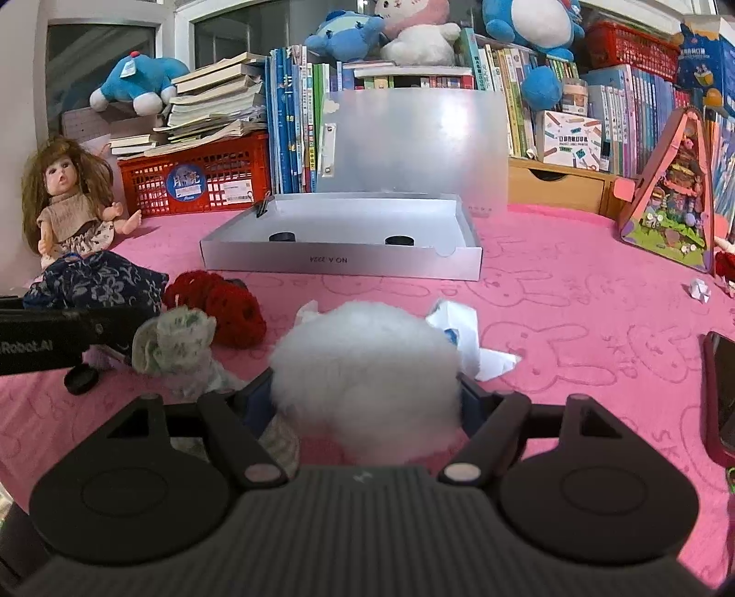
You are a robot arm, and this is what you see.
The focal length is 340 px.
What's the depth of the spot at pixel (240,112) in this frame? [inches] 19.6
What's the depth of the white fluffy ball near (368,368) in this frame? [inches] 4.6
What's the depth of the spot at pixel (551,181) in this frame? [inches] 19.9
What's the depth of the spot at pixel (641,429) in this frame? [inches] 5.9
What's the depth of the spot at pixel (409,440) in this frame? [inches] 4.3
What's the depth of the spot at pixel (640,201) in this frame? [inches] 14.7
